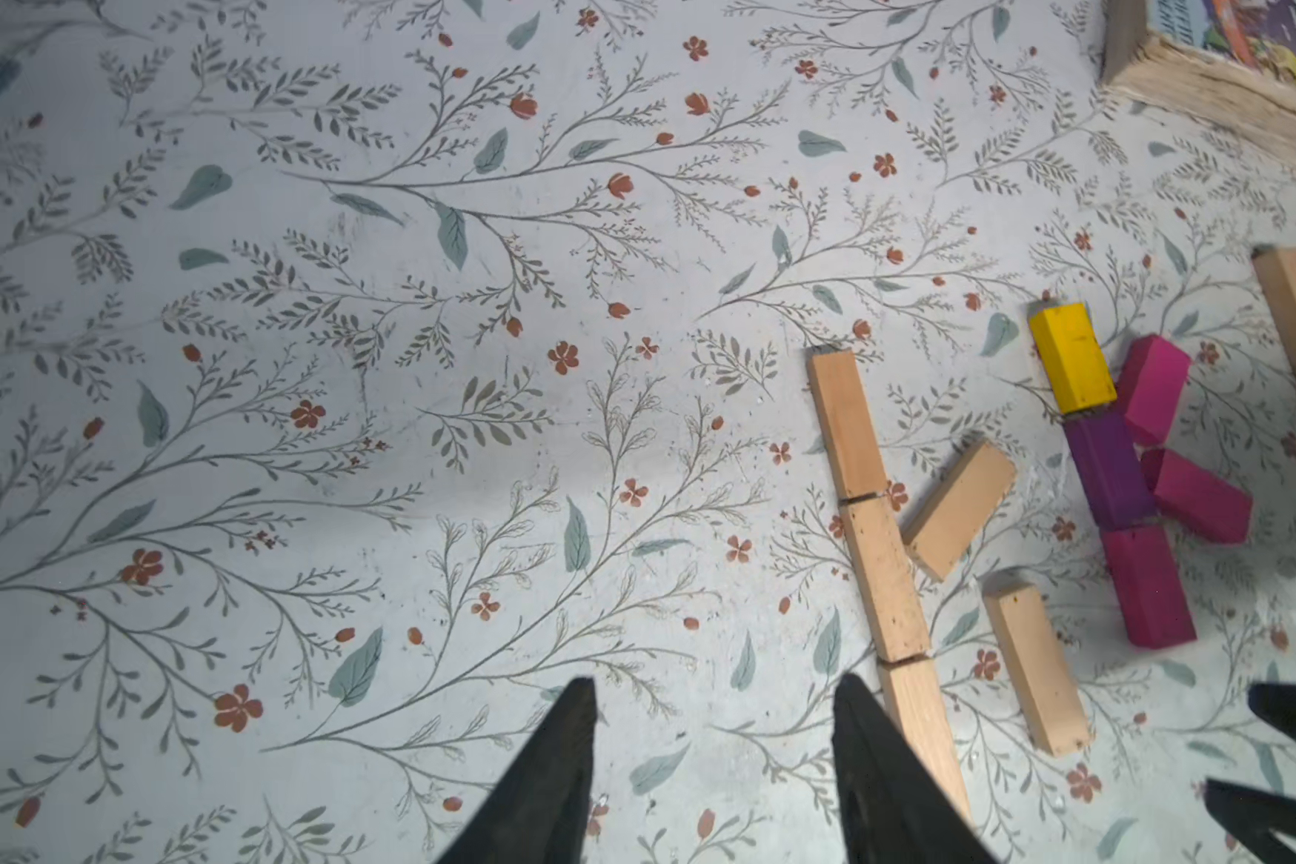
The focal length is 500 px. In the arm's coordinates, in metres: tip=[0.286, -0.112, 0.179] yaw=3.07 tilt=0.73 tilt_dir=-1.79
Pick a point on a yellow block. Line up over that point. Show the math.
Yellow block: pixel (1064, 337)
Where the gripper would land: (669, 609)
Offset right in the picture ≈ 0.232 m
Offset up in the picture ≈ 0.142 m
Picture right, in the arm's axes = (cos(yaw), sin(yaw)) = (cos(3.07), sin(3.07)) = (-0.997, 0.072)
Picture up, in the arm's axes = (-sin(yaw), cos(yaw)) = (-0.072, -0.997)
Move = offset right · picture right + offset up · picture up = 0.232 · (-0.997, 0.072) + 0.142 · (-0.072, -0.997) = (-0.242, -0.125) m
Goal = tip + move = (0.286, -0.112) + (-0.242, -0.125) = (0.044, -0.237) m
Distance to move = √((-0.242)² + (-0.125)²) = 0.272 m
Already lined up (within 0.02 m)? 0.272 ≥ 0.02, so no
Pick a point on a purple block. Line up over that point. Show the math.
Purple block: pixel (1099, 439)
Where the gripper would land: (669, 609)
Offset right in the picture ≈ 0.247 m
Offset up in the picture ≈ 0.084 m
Picture right, in the arm's axes = (cos(yaw), sin(yaw)) = (cos(3.07), sin(3.07)) = (-0.997, 0.072)
Picture up, in the arm's axes = (-sin(yaw), cos(yaw)) = (-0.072, -0.997)
Move = offset right · picture right + offset up · picture up = 0.247 · (-0.997, 0.072) + 0.084 · (-0.072, -0.997) = (-0.252, -0.066) m
Goal = tip + move = (0.286, -0.112) + (-0.252, -0.066) = (0.034, -0.178) m
Distance to move = √((-0.252)² + (-0.066)²) = 0.260 m
Already lined up (within 0.02 m)? 0.260 ≥ 0.02, so no
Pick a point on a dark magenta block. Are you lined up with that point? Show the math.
Dark magenta block: pixel (1208, 504)
Where the gripper would land: (669, 609)
Offset right in the picture ≈ 0.310 m
Offset up in the picture ≈ 0.050 m
Picture right, in the arm's axes = (cos(yaw), sin(yaw)) = (cos(3.07), sin(3.07)) = (-0.997, 0.072)
Picture up, in the arm's axes = (-sin(yaw), cos(yaw)) = (-0.072, -0.997)
Move = offset right · picture right + offset up · picture up = 0.310 · (-0.997, 0.072) + 0.050 · (-0.072, -0.997) = (-0.313, -0.028) m
Goal = tip + move = (0.286, -0.112) + (-0.313, -0.028) = (-0.027, -0.140) m
Distance to move = √((-0.313)² + (-0.028)²) = 0.314 m
Lined up (within 0.02 m)? 0.314 ≥ 0.02, so no
